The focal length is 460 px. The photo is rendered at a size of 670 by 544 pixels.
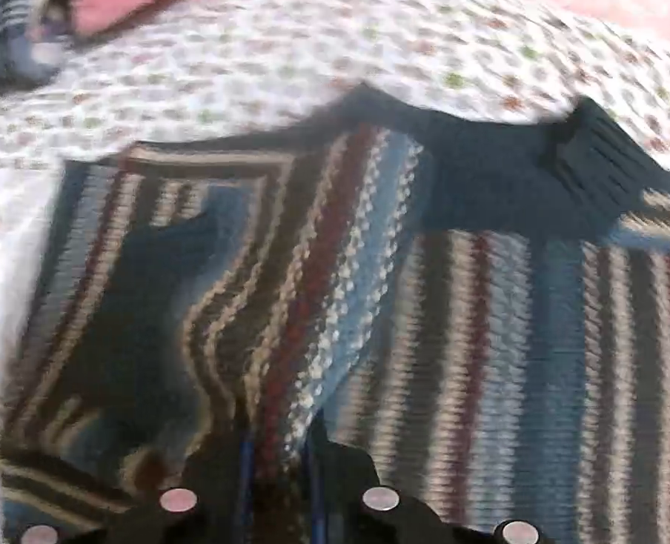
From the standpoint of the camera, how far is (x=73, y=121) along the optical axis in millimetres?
292

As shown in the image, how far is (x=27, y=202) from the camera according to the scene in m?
0.282

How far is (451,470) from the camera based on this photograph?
177mm

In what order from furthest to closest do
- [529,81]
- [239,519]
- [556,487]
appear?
[529,81] > [556,487] > [239,519]

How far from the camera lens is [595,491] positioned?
0.531ft

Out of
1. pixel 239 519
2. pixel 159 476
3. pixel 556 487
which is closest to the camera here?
pixel 239 519

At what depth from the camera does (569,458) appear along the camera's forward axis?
17.1cm

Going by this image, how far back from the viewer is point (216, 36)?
28.7 centimetres

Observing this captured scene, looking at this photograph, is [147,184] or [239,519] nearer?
[239,519]

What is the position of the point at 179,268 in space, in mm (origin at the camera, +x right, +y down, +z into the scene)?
(-77, -2, 218)

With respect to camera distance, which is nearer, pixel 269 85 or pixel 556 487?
pixel 556 487

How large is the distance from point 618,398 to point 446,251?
0.108 metres

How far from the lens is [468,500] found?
171 millimetres

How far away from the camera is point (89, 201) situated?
239mm

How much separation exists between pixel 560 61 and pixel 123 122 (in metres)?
0.294

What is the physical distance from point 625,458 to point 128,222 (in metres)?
0.282

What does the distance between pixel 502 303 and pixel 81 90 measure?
33.5 centimetres

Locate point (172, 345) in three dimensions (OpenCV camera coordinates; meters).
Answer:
(-0.078, 0.036, 0.208)

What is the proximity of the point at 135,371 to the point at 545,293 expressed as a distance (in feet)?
0.661

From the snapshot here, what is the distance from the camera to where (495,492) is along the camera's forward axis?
0.562 ft

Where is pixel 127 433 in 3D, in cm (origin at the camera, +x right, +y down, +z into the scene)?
(-10.4, 8.2, 20.3)

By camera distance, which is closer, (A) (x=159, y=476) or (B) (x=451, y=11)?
(A) (x=159, y=476)

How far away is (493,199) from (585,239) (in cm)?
5.1
